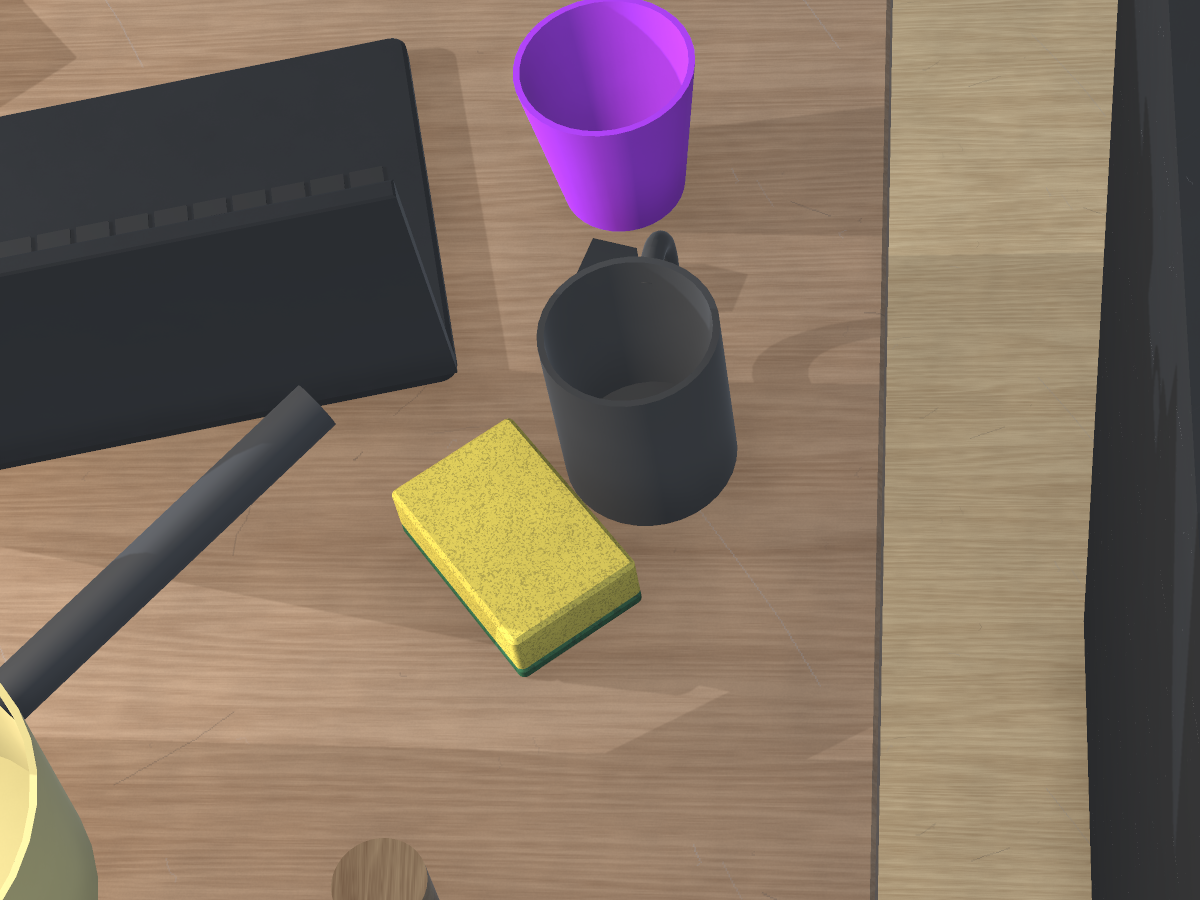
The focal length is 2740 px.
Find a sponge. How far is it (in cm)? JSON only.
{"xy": [517, 547], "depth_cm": 115.6}
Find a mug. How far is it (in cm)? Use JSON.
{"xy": [633, 356], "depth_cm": 121.0}
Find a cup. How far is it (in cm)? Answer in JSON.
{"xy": [611, 89], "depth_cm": 128.6}
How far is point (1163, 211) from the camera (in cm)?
117.8
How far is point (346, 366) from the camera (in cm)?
120.8
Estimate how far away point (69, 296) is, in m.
1.092
